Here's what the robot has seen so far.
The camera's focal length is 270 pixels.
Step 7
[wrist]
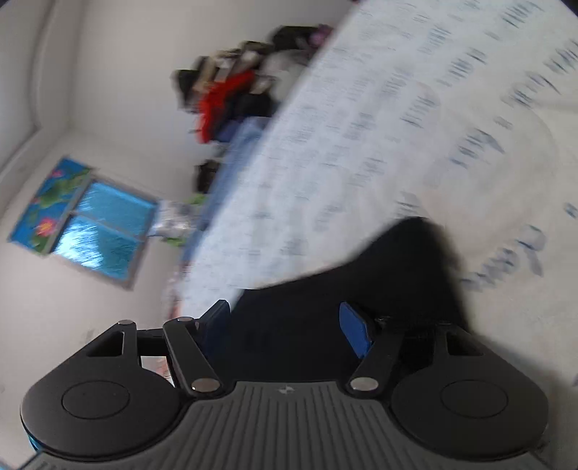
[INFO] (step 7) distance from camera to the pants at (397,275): 13.1 cm
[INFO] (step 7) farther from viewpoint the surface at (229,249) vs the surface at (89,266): the surface at (89,266)
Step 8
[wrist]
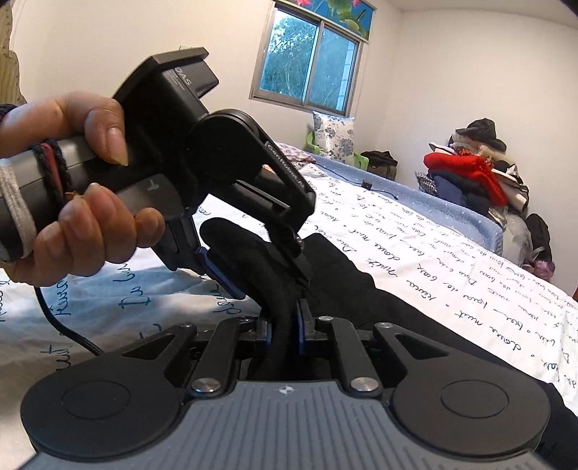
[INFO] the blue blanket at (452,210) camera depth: 97.2 cm
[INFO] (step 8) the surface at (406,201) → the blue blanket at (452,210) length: 21.1 cm
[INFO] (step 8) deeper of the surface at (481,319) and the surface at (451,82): the surface at (451,82)
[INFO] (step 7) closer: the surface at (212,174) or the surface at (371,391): the surface at (371,391)
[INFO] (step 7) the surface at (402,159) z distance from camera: 16.4 cm
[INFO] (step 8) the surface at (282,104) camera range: 219.3 cm
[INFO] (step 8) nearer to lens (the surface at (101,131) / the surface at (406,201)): the surface at (101,131)
